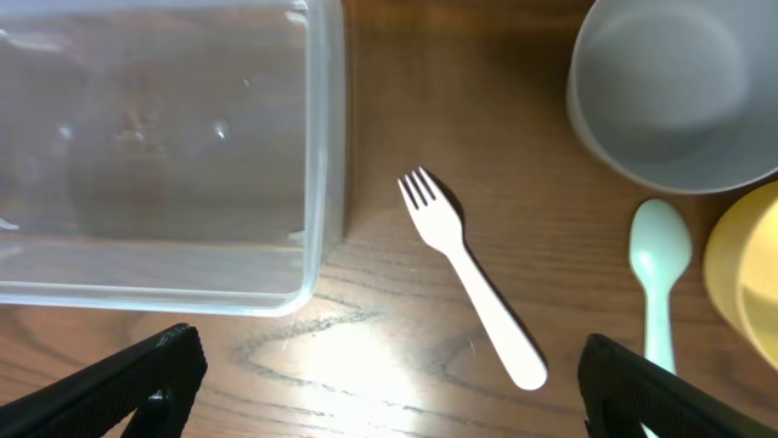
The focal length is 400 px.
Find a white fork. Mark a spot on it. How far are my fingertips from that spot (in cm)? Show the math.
Where the fingertips would meet: at (384, 362), depth ≈ 9.5 cm
White fork: at (433, 213), depth ≈ 24.9 cm
Ahead = object depth - fingertip depth = 24.9 - 9.5 = 15.4 cm
Right of the fingertips ≈ 3.0 cm
Down from the fingertips ≈ -3.7 cm
Total distance = sqrt(ahead^2 + right^2 + down^2) = sqrt(15.4^2 + 3.0^2 + (-3.7)^2) = 16.1 cm
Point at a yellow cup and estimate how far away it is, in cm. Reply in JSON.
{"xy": [742, 251], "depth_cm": 19.4}
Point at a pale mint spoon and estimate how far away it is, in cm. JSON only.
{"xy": [660, 239], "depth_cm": 23.2}
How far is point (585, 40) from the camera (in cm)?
23.1
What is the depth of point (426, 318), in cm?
26.2
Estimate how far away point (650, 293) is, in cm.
23.8
